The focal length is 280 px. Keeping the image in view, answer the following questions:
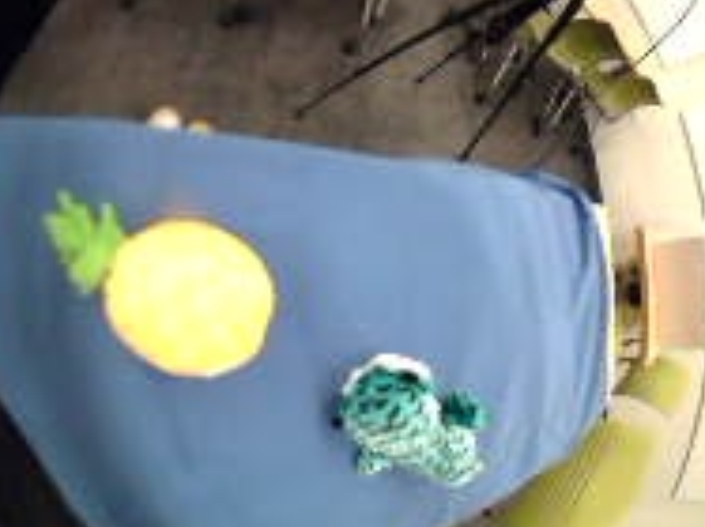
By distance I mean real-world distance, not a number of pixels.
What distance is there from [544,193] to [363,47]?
1.198 metres

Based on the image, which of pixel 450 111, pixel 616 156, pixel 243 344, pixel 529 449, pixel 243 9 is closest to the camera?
pixel 243 344

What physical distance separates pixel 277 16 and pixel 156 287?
55.10 inches

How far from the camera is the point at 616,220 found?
1833 millimetres

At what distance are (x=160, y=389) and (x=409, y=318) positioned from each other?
0.217 m

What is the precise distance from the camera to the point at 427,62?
4.096ft

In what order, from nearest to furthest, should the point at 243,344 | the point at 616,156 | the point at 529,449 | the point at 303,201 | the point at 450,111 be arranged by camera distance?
the point at 243,344
the point at 303,201
the point at 529,449
the point at 450,111
the point at 616,156

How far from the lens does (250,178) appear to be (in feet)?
0.702

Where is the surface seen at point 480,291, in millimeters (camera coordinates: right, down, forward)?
(145, 34, 303)

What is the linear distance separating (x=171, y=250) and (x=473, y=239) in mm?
287

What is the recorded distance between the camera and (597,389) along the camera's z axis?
1.341ft

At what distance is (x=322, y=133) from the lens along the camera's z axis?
1038 mm

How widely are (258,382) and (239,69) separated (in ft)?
3.802

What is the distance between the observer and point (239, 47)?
3.021 feet

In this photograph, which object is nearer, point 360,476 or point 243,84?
point 360,476

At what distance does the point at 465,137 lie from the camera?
1.306 metres

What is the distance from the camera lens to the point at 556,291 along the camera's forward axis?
367 mm

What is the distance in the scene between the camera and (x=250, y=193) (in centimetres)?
21.4

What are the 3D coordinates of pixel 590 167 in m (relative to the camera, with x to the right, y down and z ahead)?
(2.056, -0.838, 1.863)

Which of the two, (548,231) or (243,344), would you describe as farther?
(548,231)

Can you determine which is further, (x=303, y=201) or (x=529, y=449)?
(x=529, y=449)

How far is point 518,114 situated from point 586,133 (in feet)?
3.715

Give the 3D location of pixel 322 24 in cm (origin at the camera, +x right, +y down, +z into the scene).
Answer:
(-17.9, -108.6, 104.5)
